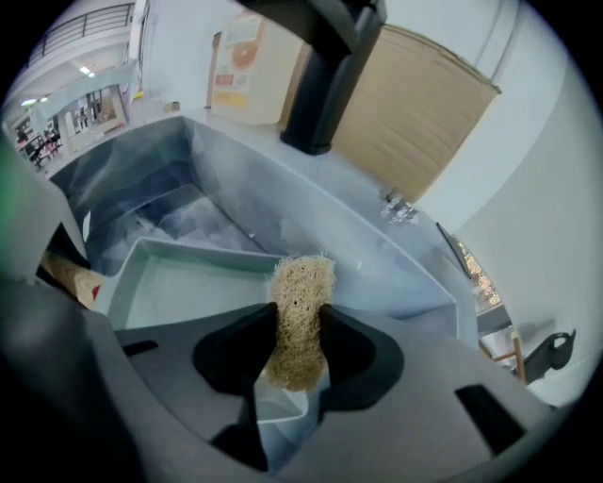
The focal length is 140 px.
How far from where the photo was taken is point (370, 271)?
111 millimetres

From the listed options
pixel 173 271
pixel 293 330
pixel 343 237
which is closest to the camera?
pixel 293 330

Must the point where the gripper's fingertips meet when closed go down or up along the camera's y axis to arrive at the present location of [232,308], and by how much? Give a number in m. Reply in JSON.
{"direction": "down", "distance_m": 0.031}

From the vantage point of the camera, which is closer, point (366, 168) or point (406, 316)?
point (406, 316)

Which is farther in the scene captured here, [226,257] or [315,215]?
[226,257]

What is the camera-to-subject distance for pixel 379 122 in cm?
14.3

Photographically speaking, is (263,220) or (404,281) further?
(263,220)

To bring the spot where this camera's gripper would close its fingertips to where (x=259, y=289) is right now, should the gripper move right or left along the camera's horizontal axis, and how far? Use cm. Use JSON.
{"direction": "left", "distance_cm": 4.6}

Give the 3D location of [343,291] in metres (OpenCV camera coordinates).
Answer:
(0.046, 0.060, 0.147)

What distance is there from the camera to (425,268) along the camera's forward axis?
8.4cm

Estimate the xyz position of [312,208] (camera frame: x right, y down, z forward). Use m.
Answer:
(0.009, -0.022, 0.112)

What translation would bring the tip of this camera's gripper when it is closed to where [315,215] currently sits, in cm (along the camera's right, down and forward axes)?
(1.8, -7.0, 0.8)

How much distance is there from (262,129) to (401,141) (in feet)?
0.591

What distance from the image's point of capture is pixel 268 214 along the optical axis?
0.497 ft

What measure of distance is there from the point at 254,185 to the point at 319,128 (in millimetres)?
86

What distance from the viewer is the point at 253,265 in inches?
6.65

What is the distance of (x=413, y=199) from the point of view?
0.173m

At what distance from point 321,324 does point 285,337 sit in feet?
0.090

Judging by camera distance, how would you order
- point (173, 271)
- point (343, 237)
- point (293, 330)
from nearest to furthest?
1. point (293, 330)
2. point (343, 237)
3. point (173, 271)

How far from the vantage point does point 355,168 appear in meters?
0.155

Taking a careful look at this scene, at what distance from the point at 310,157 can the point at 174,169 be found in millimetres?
256

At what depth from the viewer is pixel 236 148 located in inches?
4.85

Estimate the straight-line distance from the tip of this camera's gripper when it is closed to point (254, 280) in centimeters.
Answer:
8.6

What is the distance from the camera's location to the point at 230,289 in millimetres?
157

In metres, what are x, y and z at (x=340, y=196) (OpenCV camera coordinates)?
(0.029, -0.029, 0.101)

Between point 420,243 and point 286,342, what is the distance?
0.437ft

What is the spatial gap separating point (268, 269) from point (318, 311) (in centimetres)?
10.0
